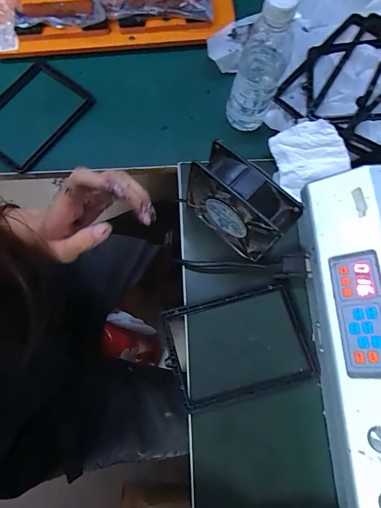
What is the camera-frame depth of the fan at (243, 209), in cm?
40.6
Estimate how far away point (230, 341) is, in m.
0.411
